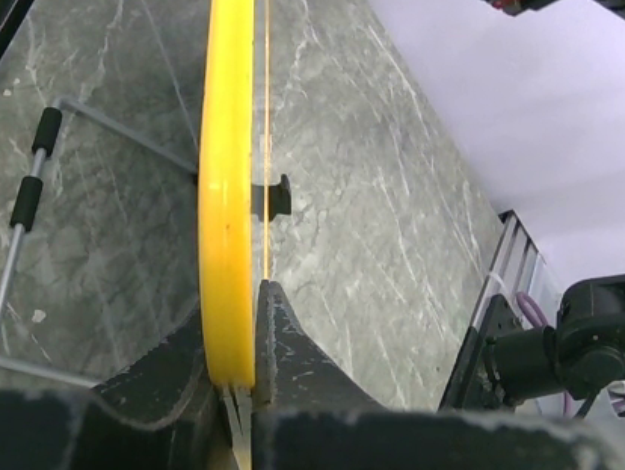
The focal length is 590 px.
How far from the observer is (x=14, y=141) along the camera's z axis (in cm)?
29.2

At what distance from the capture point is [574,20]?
68.6 centimetres

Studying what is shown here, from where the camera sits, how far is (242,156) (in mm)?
75

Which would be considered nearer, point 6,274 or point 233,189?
point 233,189

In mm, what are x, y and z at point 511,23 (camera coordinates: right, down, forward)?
(236, -252, 712)

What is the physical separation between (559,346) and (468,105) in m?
0.37

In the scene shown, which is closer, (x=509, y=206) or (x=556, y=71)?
(x=556, y=71)

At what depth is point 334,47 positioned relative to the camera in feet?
2.00

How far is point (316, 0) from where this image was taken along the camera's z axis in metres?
0.62

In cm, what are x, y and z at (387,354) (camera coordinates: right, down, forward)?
(5.9, 9.4, 47.6)

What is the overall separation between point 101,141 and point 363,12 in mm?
458

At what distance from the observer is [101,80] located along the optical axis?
353 millimetres

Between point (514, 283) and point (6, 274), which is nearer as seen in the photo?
point (6, 274)

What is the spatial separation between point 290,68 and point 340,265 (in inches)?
7.31

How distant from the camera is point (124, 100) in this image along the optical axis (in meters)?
0.36

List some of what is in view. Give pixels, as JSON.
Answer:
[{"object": "wire prop", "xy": [15, 256]}]

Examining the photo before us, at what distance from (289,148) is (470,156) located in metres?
0.40

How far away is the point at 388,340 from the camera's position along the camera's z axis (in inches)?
19.05
